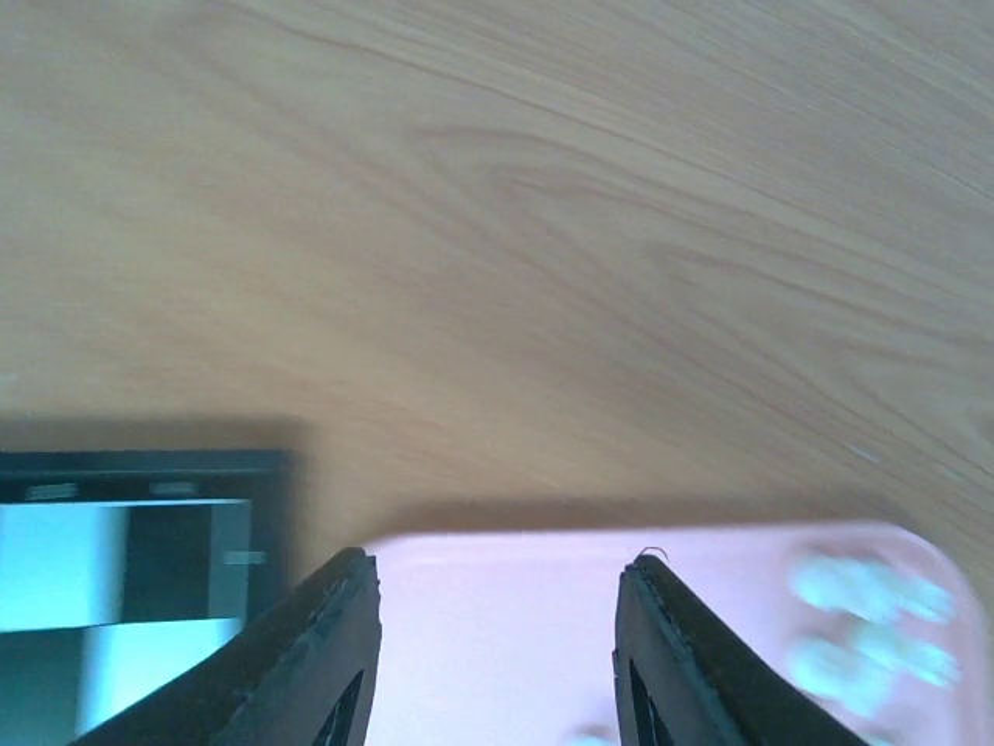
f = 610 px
Relative to the jaws and in their own frame, the pink tray at (499, 620) is 0.2 centimetres left, 8.2 centimetres down and 6.8 centimetres forward.
